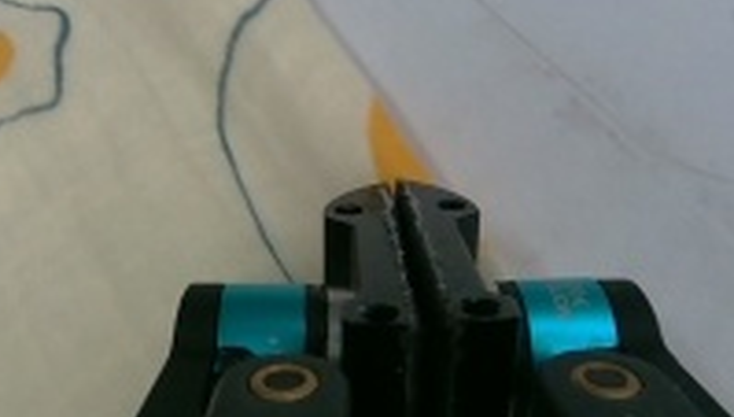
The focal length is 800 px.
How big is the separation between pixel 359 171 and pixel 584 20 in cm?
4.1

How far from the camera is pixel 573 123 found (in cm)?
11.9

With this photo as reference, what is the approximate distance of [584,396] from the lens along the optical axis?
0.223 feet

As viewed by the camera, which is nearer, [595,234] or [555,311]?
[555,311]

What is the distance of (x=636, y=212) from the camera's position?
11.3 cm

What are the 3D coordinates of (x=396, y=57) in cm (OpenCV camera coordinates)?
(0.4, -2.4, 12.7)

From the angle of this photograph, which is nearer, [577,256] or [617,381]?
[617,381]

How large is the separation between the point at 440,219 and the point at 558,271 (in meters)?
0.03

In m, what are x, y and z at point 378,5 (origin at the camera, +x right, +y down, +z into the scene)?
(0.002, -0.033, 0.131)

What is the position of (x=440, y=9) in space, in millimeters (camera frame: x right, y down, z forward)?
(11, -32, 129)

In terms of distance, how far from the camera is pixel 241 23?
134 mm

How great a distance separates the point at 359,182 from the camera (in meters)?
0.12

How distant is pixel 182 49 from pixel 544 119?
6.0 centimetres

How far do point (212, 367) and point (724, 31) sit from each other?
9.0 centimetres

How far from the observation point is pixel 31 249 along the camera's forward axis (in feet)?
0.41

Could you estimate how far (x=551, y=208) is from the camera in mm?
115

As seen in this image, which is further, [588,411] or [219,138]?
[219,138]

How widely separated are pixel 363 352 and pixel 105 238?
6.4cm

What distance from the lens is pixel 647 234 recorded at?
0.11 metres

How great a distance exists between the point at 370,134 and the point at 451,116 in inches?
0.49

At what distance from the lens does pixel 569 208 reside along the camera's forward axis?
115mm
